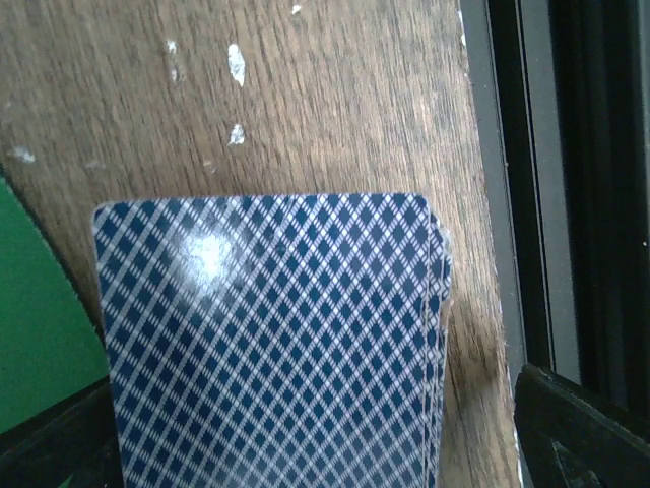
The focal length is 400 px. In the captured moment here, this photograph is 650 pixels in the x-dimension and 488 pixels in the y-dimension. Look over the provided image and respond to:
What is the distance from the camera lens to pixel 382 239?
0.237 ft

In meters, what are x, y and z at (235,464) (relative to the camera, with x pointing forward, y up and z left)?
(0.073, -0.040, 0.017)

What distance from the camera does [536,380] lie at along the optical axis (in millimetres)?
86

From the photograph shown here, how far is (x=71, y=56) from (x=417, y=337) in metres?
0.09

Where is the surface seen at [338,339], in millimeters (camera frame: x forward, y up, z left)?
(73, -17, -2)

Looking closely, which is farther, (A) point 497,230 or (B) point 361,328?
(A) point 497,230

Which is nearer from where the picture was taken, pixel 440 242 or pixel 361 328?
pixel 361 328

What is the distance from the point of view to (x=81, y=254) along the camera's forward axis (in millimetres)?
92

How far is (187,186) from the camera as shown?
0.09 m

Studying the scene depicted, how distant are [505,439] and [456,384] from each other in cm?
2.3

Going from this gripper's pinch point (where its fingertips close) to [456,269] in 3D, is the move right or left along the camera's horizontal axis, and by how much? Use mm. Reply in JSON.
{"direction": "right", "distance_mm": 31}

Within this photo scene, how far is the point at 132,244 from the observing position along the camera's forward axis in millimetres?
66

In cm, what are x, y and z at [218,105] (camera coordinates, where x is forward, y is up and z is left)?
(8.9, 3.2, 2.5)

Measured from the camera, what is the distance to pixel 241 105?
0.09 meters

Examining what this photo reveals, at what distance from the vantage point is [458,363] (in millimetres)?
104

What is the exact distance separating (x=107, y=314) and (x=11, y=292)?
42mm

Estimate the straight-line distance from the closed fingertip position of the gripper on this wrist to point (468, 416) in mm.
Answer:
40

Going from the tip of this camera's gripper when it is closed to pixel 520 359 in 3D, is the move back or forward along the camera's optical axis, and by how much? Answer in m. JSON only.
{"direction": "forward", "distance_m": 0.018}

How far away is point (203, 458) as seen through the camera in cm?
7.2

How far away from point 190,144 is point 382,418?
2.80 inches

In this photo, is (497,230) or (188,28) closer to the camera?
(188,28)

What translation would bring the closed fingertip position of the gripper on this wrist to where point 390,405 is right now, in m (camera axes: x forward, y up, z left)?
(-0.019, 0.004, -0.011)

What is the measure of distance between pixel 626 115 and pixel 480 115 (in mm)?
33

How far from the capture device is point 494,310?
10.2 cm

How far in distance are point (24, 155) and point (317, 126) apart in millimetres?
65
